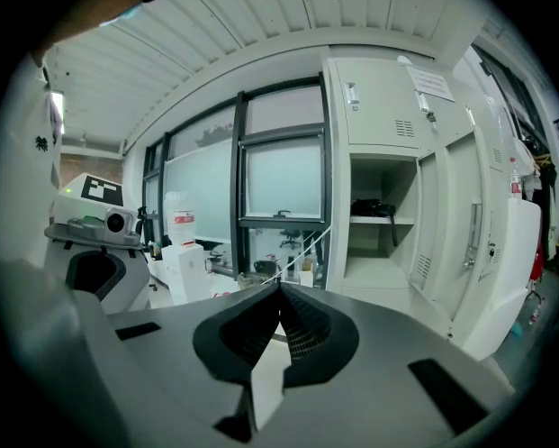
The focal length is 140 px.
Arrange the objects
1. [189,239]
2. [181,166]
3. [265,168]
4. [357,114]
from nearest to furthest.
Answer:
[357,114] → [189,239] → [265,168] → [181,166]

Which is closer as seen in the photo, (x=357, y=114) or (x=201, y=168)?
(x=357, y=114)

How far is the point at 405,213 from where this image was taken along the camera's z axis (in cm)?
43.6

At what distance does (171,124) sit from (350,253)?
9.678 ft

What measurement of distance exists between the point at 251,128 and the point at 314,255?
150.8 centimetres

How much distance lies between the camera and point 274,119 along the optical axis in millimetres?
1195

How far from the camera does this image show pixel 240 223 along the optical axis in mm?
1374

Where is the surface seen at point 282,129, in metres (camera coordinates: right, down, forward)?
(0.023, -0.901, 1.134)

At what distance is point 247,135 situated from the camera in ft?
4.115

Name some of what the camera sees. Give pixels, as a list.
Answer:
- window [282, 171]

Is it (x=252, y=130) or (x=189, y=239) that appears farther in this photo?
(x=252, y=130)

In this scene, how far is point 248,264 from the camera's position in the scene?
1.540 m

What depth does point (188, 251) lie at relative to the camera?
40.79 inches

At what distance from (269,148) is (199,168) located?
104.8 centimetres

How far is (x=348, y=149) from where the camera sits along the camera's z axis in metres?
0.380

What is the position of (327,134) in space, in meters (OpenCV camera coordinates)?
(0.396, -0.743, 0.971)

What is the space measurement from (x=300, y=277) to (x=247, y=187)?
1.006 m

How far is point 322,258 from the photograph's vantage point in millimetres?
1262
